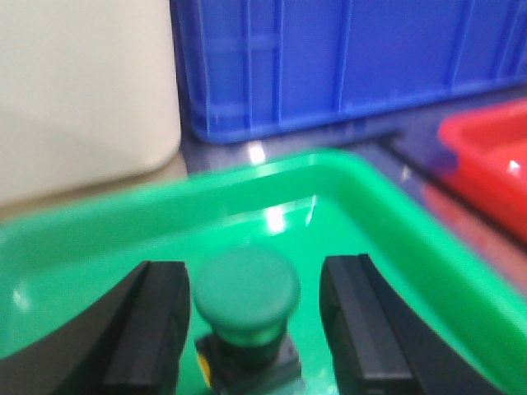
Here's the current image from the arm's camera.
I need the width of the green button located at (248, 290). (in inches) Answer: Around 1.4 inches
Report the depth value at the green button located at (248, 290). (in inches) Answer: Around 5.6 inches
